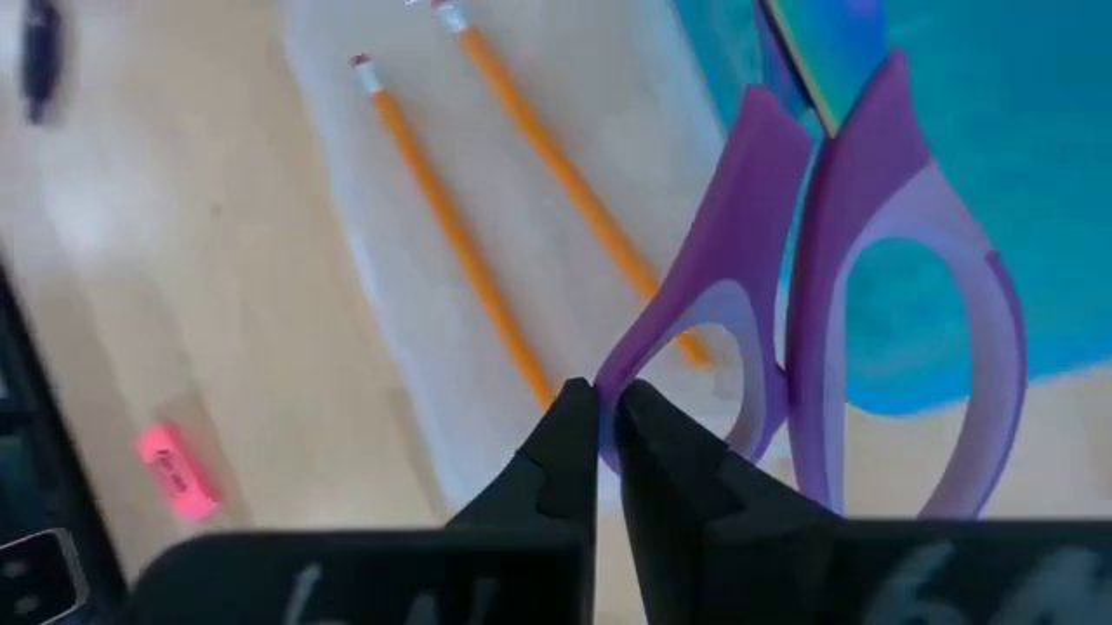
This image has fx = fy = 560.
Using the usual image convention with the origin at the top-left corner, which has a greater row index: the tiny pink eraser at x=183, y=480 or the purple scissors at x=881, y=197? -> The tiny pink eraser.
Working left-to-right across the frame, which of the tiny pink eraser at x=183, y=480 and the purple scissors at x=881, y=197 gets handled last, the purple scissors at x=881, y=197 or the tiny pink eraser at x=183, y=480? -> The purple scissors.
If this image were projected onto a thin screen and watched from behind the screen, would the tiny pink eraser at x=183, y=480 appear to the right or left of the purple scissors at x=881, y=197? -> Right.
